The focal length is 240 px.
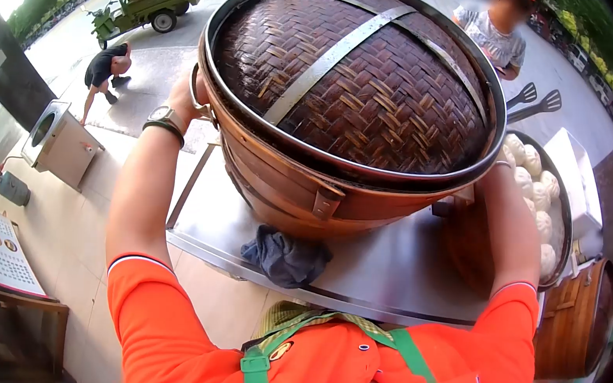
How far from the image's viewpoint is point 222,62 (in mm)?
241

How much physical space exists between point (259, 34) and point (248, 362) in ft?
1.12

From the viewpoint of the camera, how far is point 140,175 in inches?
8.31

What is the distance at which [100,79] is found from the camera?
5.431ft

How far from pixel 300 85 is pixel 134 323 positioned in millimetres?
258

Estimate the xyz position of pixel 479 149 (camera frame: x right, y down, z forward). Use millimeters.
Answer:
(213, -49, 234)

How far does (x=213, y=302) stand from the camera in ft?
3.95

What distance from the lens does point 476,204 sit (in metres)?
0.41

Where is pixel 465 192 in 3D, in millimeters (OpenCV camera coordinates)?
(352, 4, 444)

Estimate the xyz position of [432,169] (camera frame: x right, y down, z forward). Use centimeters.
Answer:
(12.6, -2.1, 21.3)

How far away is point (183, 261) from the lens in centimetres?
124.1

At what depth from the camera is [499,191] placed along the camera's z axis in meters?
0.28

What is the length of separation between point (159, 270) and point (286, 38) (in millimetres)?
263

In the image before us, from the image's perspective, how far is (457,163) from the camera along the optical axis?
0.724ft

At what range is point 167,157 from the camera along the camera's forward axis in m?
0.26

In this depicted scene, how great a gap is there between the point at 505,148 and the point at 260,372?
0.65 meters

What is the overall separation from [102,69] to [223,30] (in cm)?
264.5
